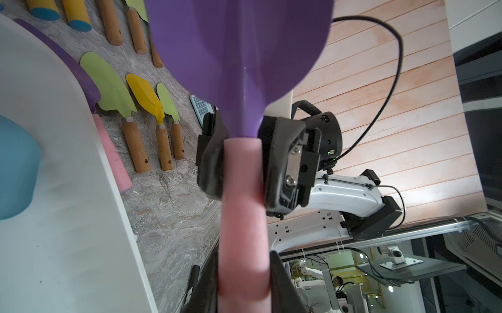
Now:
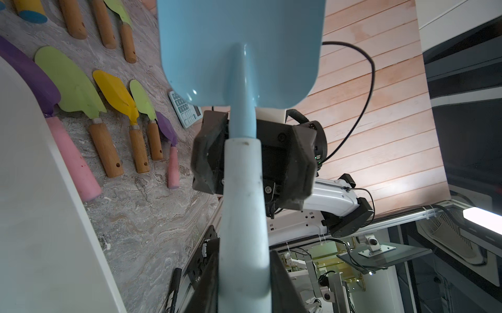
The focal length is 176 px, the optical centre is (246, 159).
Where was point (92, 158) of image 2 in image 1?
[123, 154]
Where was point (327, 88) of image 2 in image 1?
[347, 92]
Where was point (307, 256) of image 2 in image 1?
[323, 265]
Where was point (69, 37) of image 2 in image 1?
[108, 43]
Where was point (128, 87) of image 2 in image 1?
[155, 90]
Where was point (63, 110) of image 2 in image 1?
[102, 108]
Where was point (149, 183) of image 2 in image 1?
[171, 181]
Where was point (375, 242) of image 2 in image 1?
[399, 254]
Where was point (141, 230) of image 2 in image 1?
[164, 225]
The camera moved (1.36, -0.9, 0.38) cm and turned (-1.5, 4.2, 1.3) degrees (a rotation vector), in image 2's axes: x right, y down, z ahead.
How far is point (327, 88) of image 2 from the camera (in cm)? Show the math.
In image 1: (347, 92)
Lens distortion: small
Corrected for the turn = (347, 92) rotated by (1.5, -4.2, -1.3) degrees = (330, 87)
Disparity in x = 330 - 327 = 3 px, too small to triangulate
Estimated depth ≈ 69.0 cm
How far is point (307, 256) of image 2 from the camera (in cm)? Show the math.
In image 1: (323, 265)
Lens distortion: small, but non-square pixels can throw off triangulation
Estimated depth ≈ 75.9 cm
